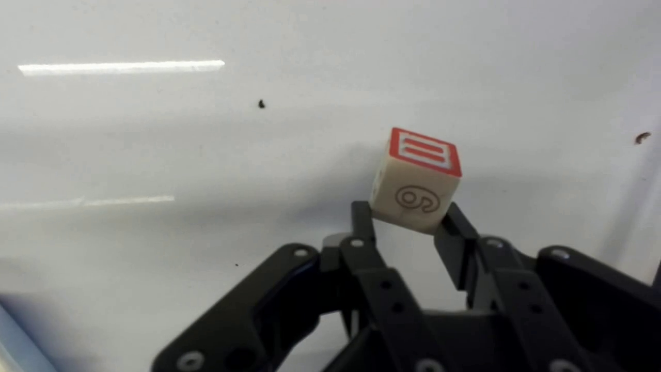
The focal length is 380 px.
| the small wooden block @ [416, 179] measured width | 1.2 inches. |
